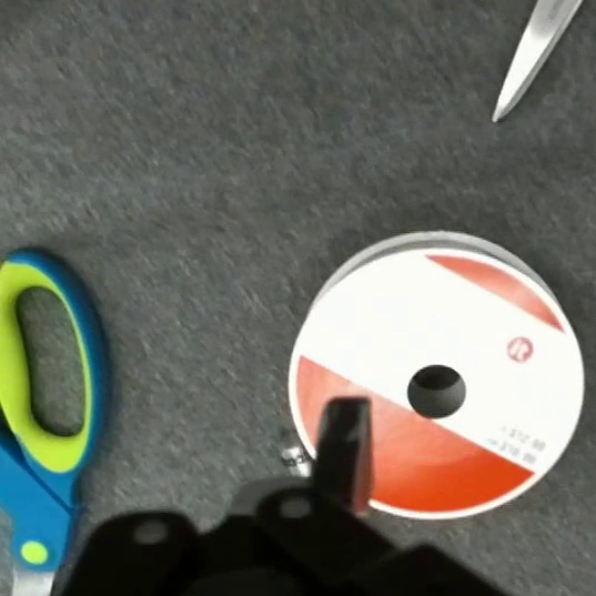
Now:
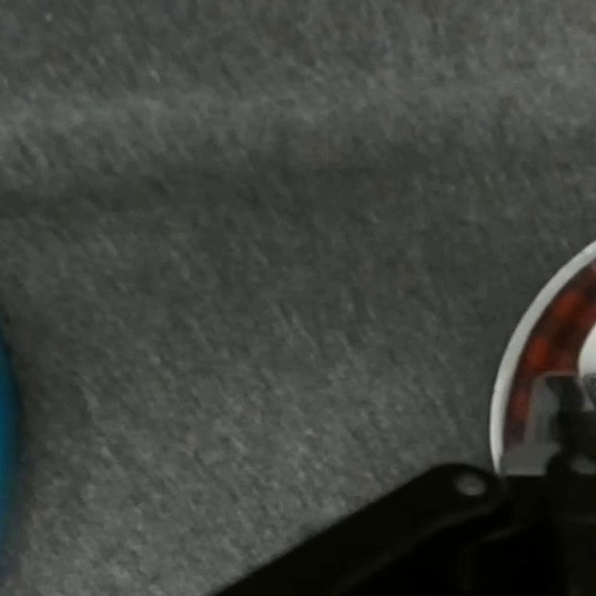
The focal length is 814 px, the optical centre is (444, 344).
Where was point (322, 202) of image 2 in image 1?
[260, 226]
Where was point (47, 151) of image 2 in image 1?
[99, 211]
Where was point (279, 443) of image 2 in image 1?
[256, 374]
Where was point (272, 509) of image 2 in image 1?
[259, 415]
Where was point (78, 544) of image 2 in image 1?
[149, 429]
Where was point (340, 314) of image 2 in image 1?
[282, 294]
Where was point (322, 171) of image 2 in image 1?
[258, 208]
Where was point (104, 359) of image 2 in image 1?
[150, 322]
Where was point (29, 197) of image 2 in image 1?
[100, 234]
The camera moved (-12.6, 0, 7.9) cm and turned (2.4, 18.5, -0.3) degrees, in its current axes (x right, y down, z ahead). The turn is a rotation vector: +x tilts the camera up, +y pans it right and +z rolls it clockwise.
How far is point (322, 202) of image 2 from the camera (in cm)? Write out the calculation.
Match in image 1: (260, 226)
Lens distortion: small
Without the rotation = (260, 226) rotated by (-2.4, -18.5, 0.3) degrees = (-47, 245)
Parallax in x = -47 - 322 = -369 px
Pixels from centre = -47 - 444 = -491 px
Depth = (focal length * move right - pixels from centre * move ahead) / parallax = (814 * (-12.6) - (-491) * 7.9) / (-369) = (-10256.4 - (-3878.9)) / (-369) = -6377.5 / (-369) = 17.3 cm
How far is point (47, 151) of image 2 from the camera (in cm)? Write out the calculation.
Match in image 1: (99, 211)
Lens distortion: small
Without the rotation = (99, 211) rotated by (-2.4, -18.5, 0.3) degrees = (-270, 217)
Parallax in x = -270 - 47 = -317 px
Pixels from centre = -270 - 444 = -714 px
Depth = (focal length * move right - pixels from centre * move ahead) / parallax = (814 * (-12.6) - (-714) * 7.9) / (-317) = (-10256.4 - (-5640.6)) / (-317) = -4615.8 / (-317) = 14.6 cm
